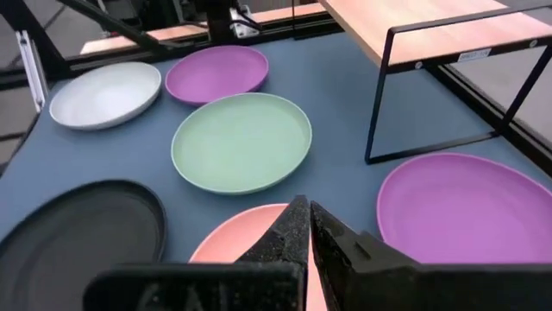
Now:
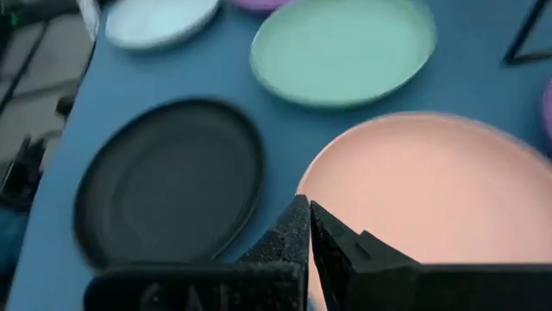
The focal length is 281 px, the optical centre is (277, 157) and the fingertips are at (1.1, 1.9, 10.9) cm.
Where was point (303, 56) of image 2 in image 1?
[216, 147]
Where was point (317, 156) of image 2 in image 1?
[214, 231]
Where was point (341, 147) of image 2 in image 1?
[234, 224]
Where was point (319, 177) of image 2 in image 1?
[213, 247]
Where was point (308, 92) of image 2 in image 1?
[215, 179]
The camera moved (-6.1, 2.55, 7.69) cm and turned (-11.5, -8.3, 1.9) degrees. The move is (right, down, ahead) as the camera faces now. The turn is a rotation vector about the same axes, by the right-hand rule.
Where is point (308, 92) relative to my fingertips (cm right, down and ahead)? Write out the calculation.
Match in image 1: (215, 179)
Lens distortion: small
Corrected for the turn = (215, 179) rotated by (11.5, 8.3, -1.9) degrees = (256, 124)
Parallax in x = 256 - 308 = -52 px
Pixels from centre = 256 - 277 = -21 px
Depth = (focal length * move right - pixels from centre * move ahead) / parallax = (281 * (-6.1) - (-21) * 7.69) / (-52) = (-1714.1 - (-161.49)) / (-52) = -1552.61 / (-52) = 29.9 cm
Right of the camera = (x - centre x) * depth / focal length = (308 - 277) * 29.9 / 281 = 3.3 cm
Down from the camera = (y - centre y) * depth / focal length = (92 - 157) * 29.9 / 281 = -6.9 cm
From the fingertips = (right, down, depth) - fingertips = (3.3, -6.9, 29.9) - (1.1, 1.9, 10.9) = (2.2, -8.8, 19.0) cm
Would closing now pinch that exact spot? no
